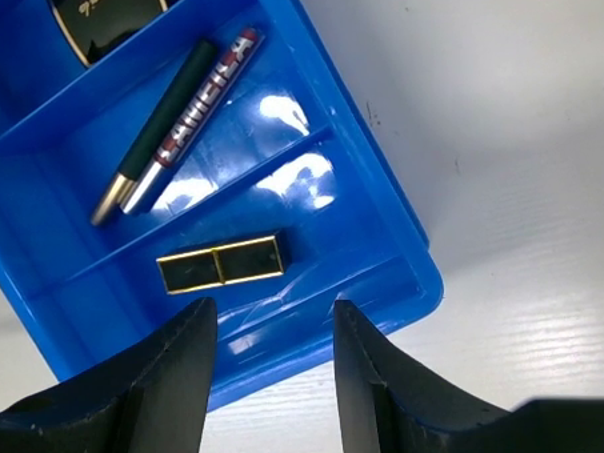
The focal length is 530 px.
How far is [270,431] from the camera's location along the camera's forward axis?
0.34 metres

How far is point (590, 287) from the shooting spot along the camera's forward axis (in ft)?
0.93

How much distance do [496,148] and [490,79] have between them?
1.41 inches

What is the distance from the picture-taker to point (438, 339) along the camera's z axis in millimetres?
307

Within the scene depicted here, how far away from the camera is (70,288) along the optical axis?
0.953 ft

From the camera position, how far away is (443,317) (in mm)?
304

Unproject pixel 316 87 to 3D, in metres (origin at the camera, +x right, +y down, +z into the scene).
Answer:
(0.006, -0.055, 0.209)

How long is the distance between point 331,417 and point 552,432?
32.0cm

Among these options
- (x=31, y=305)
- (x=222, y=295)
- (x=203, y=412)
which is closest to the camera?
(x=203, y=412)

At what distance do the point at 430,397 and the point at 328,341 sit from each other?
16.5 centimetres

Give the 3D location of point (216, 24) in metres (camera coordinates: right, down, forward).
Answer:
(-0.046, -0.108, 0.281)

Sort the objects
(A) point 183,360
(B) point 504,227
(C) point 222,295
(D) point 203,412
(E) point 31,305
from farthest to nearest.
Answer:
(C) point 222,295, (B) point 504,227, (E) point 31,305, (D) point 203,412, (A) point 183,360

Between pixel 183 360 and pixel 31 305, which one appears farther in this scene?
pixel 31 305

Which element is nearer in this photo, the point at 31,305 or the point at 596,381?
the point at 31,305

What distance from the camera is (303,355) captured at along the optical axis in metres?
0.25

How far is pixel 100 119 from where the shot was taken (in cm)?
31.6

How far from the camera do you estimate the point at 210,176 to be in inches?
12.18

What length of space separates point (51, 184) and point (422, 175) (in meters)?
0.22

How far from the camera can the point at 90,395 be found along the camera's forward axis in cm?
7.9

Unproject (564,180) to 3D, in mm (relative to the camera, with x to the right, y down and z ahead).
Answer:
(137, -24, 276)

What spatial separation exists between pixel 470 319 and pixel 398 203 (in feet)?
0.40

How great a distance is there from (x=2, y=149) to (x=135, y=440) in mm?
259

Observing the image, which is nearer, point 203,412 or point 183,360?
point 183,360
